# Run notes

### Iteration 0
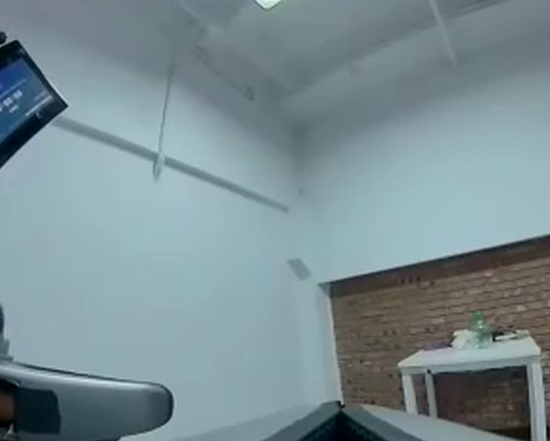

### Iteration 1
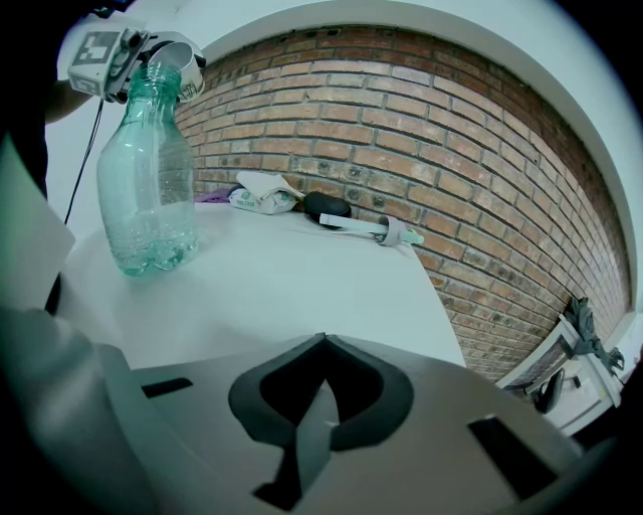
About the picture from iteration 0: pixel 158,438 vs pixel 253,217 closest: Pixel 158,438
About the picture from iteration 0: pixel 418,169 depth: 2.14 m
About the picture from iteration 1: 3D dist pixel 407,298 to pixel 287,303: 0.16 m
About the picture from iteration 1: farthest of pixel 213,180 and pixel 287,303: Pixel 213,180
